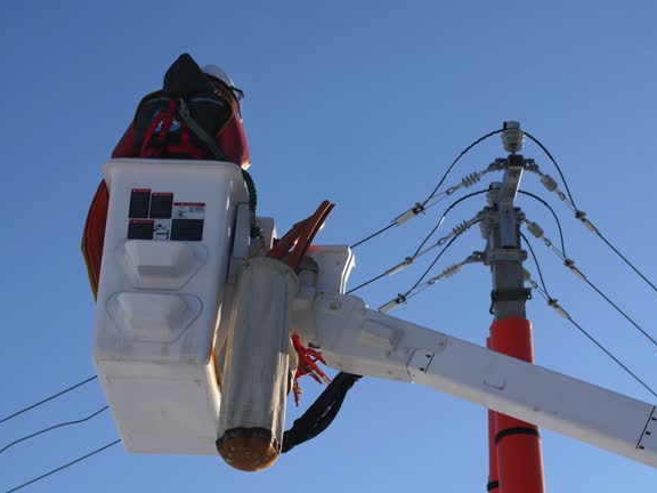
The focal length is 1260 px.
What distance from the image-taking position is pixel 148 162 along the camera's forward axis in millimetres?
6664

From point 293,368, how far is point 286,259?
0.62 m

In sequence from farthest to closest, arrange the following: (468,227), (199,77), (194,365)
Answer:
(468,227)
(199,77)
(194,365)

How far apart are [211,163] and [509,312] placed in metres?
2.73

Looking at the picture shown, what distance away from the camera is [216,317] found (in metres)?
6.35

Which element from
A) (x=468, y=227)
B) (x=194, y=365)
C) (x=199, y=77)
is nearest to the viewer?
(x=194, y=365)

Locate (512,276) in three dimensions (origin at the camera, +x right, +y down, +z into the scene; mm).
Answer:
(1292, 212, 8790)

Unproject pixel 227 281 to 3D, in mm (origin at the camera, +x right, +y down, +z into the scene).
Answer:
(-531, 183, 6612)

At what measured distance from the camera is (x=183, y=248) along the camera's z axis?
20.9 feet

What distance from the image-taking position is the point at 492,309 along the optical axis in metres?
8.65

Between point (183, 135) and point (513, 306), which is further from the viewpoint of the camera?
point (513, 306)

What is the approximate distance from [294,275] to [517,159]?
311 centimetres

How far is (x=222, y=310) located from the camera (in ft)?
21.5

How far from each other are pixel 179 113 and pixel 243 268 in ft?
3.53

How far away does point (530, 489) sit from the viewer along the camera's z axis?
24.4 ft

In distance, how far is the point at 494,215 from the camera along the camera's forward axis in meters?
9.24

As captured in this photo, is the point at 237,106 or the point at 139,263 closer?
the point at 139,263

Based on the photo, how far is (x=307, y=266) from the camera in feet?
23.1

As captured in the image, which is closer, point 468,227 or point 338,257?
point 338,257

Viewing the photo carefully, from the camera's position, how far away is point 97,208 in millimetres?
6961

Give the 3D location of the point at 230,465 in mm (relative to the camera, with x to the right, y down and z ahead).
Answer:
(-471, 1055, 6068)

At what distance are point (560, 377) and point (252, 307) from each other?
5.26 ft

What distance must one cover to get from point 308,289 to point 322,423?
829 mm
